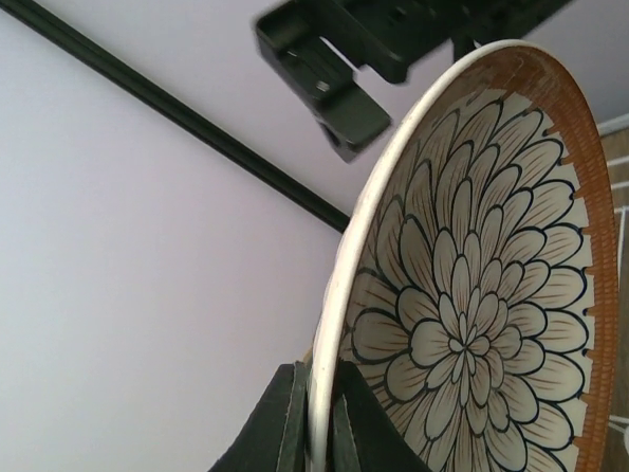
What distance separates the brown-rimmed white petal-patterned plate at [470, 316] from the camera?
18.0 cm.

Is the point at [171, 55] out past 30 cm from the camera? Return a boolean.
True

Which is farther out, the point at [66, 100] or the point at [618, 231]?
The point at [66, 100].

